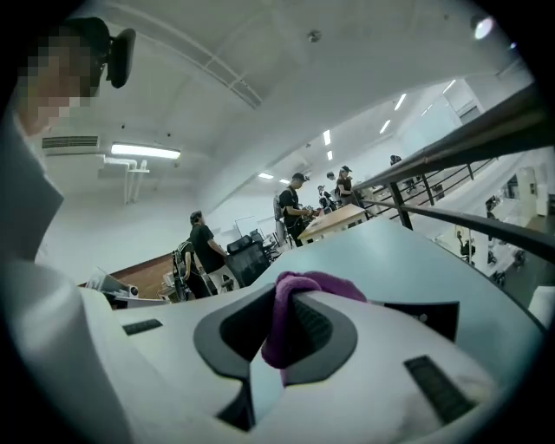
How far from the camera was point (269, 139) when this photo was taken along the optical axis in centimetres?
230.2

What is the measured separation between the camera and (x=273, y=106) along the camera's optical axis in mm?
2074

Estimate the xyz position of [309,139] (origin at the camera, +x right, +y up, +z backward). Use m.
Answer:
(0.558, 1.412, -2.063)

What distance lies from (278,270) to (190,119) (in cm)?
294.4

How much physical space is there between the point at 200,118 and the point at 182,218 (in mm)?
2535

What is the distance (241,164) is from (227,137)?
2.623 feet

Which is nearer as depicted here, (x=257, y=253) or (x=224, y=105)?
(x=257, y=253)

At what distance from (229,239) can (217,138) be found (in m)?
2.898

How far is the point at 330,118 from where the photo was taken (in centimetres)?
181.6

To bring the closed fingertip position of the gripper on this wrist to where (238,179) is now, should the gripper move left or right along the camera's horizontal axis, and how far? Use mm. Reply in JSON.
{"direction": "left", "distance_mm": 879}

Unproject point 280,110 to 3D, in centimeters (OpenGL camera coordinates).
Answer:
(5.8, 205.8, -205.5)

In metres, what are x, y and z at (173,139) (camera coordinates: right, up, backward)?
(-2.103, 1.612, -1.965)

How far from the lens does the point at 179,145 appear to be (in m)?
2.188

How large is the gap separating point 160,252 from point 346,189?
174.56 inches

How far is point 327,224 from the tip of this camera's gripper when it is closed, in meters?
1.487

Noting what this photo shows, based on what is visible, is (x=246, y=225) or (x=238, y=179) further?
(x=246, y=225)

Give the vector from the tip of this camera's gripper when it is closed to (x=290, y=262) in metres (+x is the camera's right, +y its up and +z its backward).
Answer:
(0.085, -0.216, -0.681)

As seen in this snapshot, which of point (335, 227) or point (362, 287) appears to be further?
point (335, 227)

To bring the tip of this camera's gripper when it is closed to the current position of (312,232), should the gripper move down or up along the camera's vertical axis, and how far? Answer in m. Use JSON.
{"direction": "down", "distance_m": 0.103}

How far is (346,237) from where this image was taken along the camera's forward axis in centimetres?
73.9

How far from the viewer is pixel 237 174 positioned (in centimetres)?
278.1

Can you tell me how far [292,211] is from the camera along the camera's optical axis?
2002 millimetres

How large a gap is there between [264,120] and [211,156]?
5.516 feet

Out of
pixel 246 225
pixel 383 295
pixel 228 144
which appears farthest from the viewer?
pixel 246 225

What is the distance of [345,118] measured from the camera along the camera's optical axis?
5.724ft

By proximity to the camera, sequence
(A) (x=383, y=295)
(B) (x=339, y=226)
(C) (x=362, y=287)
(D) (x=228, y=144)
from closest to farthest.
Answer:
(A) (x=383, y=295), (C) (x=362, y=287), (B) (x=339, y=226), (D) (x=228, y=144)

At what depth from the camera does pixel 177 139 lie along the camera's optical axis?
6.666ft
